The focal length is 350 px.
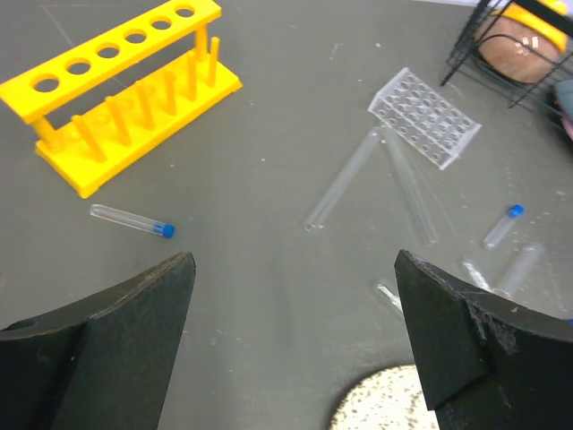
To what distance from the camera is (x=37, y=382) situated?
0.200 ft

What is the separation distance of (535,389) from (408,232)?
0.373 m

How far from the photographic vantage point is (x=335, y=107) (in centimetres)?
47.9

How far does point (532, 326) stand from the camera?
7.0 cm

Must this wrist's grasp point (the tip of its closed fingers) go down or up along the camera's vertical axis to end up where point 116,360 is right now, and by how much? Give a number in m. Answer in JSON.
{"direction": "down", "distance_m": 0.017}

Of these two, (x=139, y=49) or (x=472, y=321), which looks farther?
(x=139, y=49)

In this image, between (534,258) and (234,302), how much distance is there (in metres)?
0.384

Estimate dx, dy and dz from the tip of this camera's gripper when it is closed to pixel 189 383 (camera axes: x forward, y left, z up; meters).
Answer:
(0.162, 0.092, -0.132)

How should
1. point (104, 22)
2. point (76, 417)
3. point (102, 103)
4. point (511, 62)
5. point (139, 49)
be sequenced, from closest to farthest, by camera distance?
point (76, 417) → point (139, 49) → point (102, 103) → point (104, 22) → point (511, 62)

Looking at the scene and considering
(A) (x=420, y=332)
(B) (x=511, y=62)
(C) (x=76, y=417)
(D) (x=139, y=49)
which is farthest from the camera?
(B) (x=511, y=62)

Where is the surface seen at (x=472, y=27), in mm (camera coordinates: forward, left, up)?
(586, -307, 319)

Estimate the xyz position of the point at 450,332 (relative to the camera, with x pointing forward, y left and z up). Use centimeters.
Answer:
(9.5, -4.4, -3.2)

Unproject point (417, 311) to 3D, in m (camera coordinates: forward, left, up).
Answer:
(0.122, -0.044, -0.033)

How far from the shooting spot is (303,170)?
427 millimetres

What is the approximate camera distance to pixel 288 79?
0.481 m

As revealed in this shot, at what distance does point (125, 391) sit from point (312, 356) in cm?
27.6

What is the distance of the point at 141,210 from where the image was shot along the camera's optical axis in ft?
1.202

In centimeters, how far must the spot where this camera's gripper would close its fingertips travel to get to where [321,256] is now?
24.1

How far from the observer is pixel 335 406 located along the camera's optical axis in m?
0.329

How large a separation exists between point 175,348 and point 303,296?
0.805 ft

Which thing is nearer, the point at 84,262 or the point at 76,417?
the point at 76,417

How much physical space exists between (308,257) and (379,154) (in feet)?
0.581

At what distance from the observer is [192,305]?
0.339 m

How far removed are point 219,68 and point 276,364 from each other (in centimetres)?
35.5

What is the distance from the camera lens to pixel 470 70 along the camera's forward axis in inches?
22.41

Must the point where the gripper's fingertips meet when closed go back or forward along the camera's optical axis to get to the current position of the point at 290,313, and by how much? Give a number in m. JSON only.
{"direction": "forward", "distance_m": 0.206}

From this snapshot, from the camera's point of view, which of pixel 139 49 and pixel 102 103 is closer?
pixel 139 49
